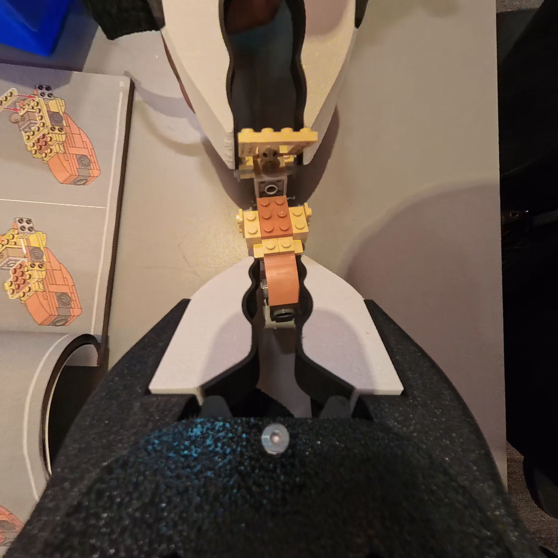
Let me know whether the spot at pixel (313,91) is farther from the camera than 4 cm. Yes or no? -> Yes.
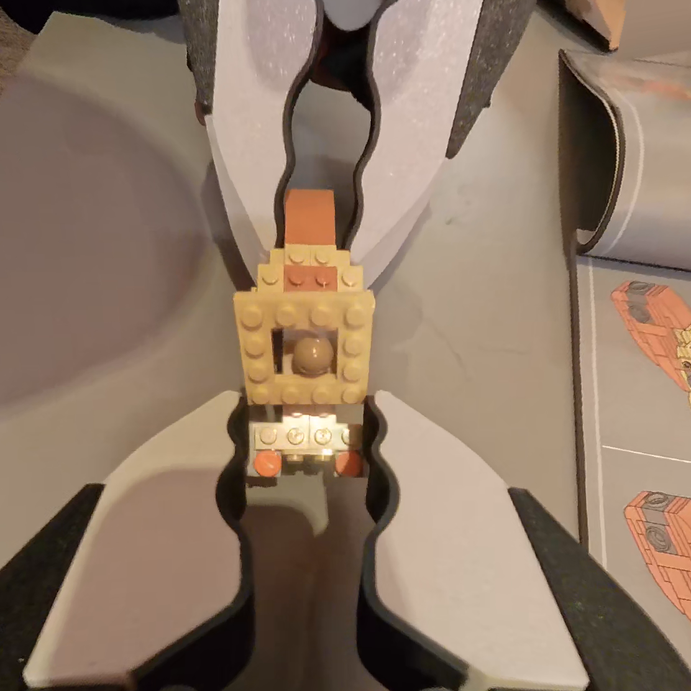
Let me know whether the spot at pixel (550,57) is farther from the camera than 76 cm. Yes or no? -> No.
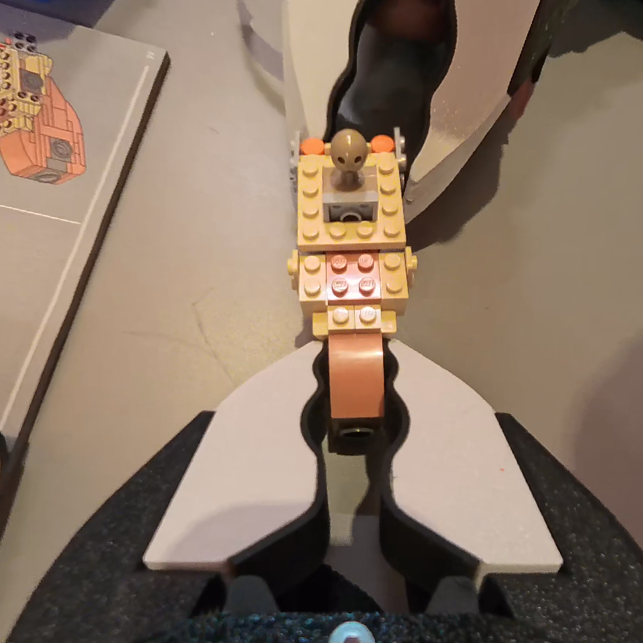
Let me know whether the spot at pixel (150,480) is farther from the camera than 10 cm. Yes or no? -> No.
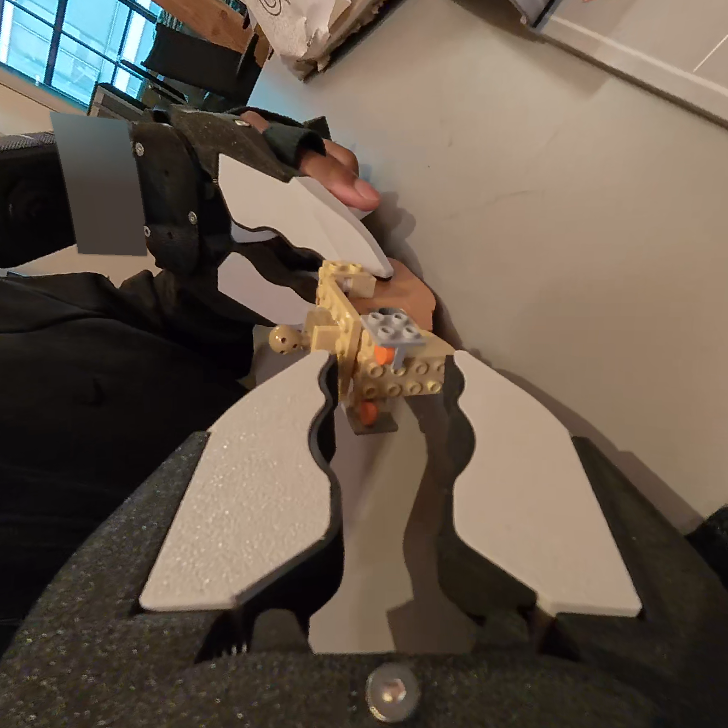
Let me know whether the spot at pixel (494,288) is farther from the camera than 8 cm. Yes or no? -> Yes.
